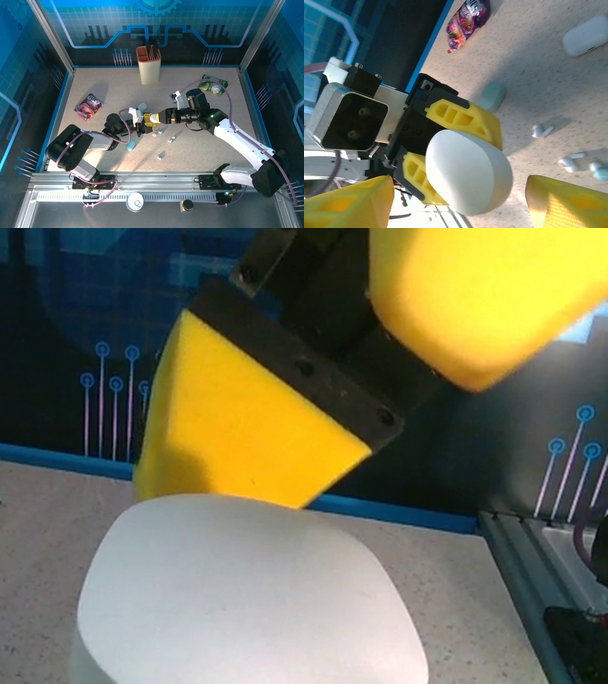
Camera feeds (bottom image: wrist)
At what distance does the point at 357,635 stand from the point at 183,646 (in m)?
0.018

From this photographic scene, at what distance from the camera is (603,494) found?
71.3cm

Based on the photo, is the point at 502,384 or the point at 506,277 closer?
the point at 506,277

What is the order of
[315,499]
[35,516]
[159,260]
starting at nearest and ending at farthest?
[35,516] < [159,260] < [315,499]

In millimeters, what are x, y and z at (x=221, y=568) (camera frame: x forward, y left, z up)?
(69, 10, -13)

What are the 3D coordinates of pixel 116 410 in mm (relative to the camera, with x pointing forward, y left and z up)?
(728, 228, 54)

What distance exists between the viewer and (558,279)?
6.5 centimetres

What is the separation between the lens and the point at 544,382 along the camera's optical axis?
68.1cm

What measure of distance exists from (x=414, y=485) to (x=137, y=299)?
1.247 feet

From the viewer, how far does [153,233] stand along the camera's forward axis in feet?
2.180

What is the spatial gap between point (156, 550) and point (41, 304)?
712mm

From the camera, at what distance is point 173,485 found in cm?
12.1

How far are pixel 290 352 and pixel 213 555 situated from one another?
92mm

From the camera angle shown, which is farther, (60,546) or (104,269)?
(104,269)

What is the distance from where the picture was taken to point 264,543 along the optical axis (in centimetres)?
7.6

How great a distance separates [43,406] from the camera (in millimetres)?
733

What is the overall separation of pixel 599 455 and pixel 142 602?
0.719 meters

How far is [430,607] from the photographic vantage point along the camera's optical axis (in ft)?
1.662

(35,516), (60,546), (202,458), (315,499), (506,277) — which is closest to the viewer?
(506,277)

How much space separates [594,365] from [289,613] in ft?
2.251

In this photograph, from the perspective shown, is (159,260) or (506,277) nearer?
(506,277)

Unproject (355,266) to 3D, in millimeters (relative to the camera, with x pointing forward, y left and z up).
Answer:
(150, -12, 45)

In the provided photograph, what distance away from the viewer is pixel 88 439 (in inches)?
29.23
